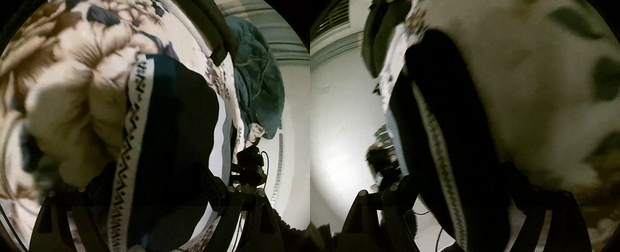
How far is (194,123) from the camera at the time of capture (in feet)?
0.35

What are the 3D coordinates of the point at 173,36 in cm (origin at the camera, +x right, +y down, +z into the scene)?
(3.0, -16.4, 15.3)

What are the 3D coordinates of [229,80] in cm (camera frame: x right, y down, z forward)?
(27.1, -19.2, 34.7)

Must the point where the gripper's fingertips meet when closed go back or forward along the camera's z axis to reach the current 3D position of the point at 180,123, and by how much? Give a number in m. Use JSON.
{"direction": "back", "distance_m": 0.031}

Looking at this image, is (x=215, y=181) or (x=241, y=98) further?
(x=241, y=98)

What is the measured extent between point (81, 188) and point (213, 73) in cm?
32.8

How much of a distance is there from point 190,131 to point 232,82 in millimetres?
448

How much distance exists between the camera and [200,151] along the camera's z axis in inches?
4.29

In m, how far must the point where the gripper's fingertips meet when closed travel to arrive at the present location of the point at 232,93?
0.42

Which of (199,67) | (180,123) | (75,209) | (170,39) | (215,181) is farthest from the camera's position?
(199,67)

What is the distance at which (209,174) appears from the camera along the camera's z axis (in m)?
0.09

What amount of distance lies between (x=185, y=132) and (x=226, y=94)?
0.31 m

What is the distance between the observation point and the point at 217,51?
0.25 meters

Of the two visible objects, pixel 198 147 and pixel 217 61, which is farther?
pixel 217 61

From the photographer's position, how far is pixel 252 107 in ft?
1.65

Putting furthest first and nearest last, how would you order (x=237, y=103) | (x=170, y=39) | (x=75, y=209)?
(x=237, y=103), (x=170, y=39), (x=75, y=209)

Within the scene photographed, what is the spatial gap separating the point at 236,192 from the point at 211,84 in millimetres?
241

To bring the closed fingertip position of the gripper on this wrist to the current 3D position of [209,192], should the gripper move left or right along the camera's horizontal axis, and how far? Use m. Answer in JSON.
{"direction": "right", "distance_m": 0.042}

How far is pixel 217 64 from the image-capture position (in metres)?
0.28

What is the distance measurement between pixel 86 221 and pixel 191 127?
107mm

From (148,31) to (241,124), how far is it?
54.8cm

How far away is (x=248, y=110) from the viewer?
0.47m

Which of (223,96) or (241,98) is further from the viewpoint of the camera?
(241,98)

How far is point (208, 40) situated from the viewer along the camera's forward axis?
22.5 cm

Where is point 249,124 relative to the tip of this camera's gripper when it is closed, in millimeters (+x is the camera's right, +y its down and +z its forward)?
(509, -80, 373)

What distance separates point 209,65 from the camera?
0.24 meters

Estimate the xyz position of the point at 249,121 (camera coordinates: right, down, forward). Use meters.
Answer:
(0.508, -0.061, 0.498)
